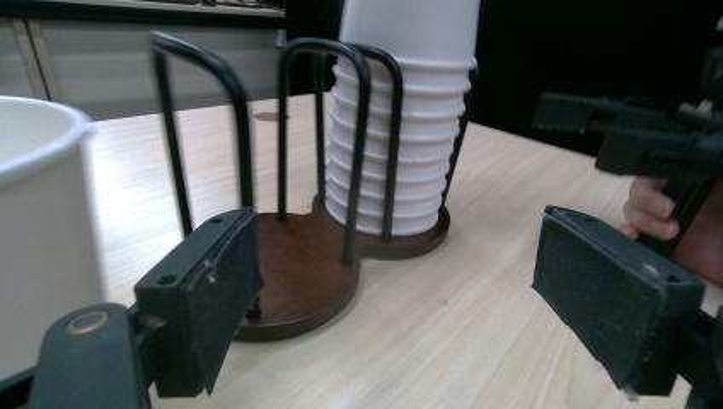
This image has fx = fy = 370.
Operator: What distance is there between pixel [469, 293] and the holder at [299, 282]? Tell me briefly.
Robot: 4.1 inches
Operator: Can you tell how far pixel [159, 65] is from the camera? Tell me briefly.
Robot: Approximately 6.2 inches.
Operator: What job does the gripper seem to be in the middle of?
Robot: Putting cups into a rack
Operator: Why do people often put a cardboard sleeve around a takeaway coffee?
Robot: It keeps the heat of the drink from burning their fingers.
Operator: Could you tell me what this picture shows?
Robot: A gripper's black jaws reach over a pale table with a stack of white cups in a wire-and-wood rack, another white cup at the left edge, and a hand holding a black device on the right.
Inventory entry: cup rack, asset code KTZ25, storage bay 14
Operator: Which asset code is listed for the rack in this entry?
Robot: KTZ25
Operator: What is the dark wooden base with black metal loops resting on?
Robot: A light wood-grain tabletop
